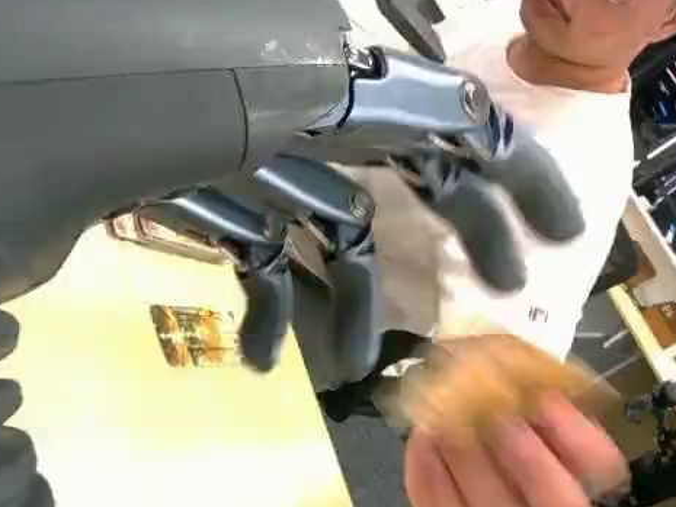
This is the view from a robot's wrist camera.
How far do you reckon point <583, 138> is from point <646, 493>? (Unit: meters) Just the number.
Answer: 1.608
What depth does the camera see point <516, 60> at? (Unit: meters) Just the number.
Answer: 0.706
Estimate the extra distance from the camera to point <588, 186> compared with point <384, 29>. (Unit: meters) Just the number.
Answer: 0.187
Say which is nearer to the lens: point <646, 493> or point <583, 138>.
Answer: point <583, 138>
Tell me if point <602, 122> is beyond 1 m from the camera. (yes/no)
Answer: no
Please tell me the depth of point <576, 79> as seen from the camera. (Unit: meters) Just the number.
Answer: 0.678
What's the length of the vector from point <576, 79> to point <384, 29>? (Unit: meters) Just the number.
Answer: 0.302
